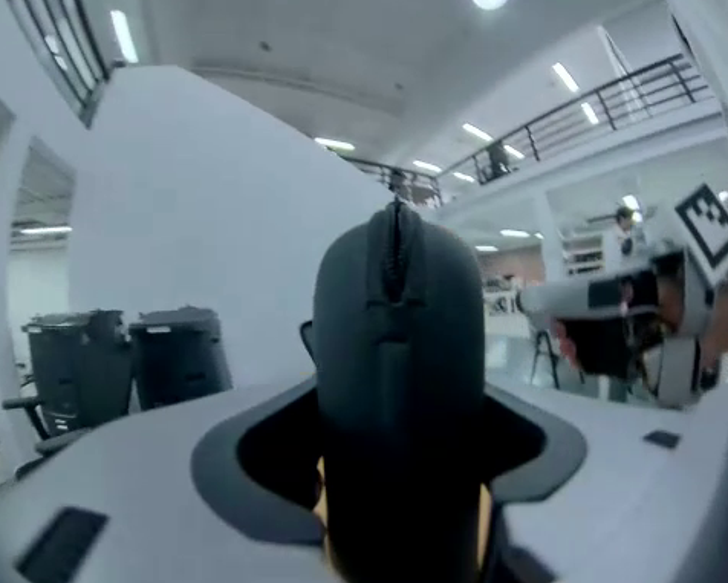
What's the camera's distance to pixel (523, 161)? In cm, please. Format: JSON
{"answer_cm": 370}
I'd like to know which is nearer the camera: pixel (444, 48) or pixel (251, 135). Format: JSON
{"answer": "pixel (251, 135)"}
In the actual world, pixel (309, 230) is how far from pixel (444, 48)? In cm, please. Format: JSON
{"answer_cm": 447}
